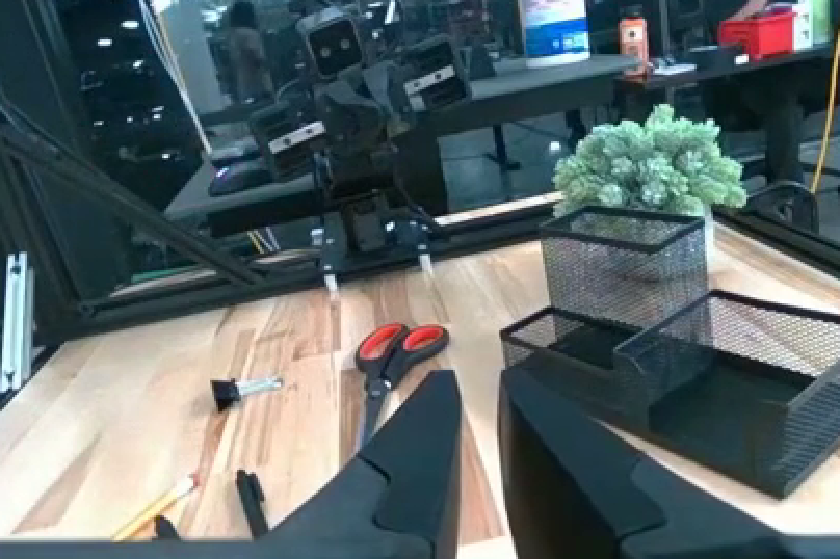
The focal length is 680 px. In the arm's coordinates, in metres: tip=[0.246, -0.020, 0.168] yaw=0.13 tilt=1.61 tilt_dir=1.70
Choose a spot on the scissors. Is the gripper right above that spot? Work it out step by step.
Scissors: at (398, 343)
Where the gripper would land: below the image
Gap right in the image: about -0.066 m
Gap up in the image: about 0.411 m
Image right, in the arm's axes = (cos(yaw), sin(yaw)) = (cos(0.13), sin(0.13)) = (0.992, 0.130)
Image up, in the arm's axes = (-sin(yaw), cos(yaw)) = (-0.130, 0.992)
Move = gap right * image right + gap up * image up = -0.066 * (0.992, 0.130) + 0.411 * (-0.130, 0.992) = (-0.119, 0.399) m
Goal = tip + move = (0.246, -0.020) + (-0.119, 0.399) = (0.127, 0.379) m
Length of the move = sqrt((-0.119)^2 + 0.399^2) = 0.416 m
Lined up (within 0.02 m)? 0.416 >= 0.02, so no
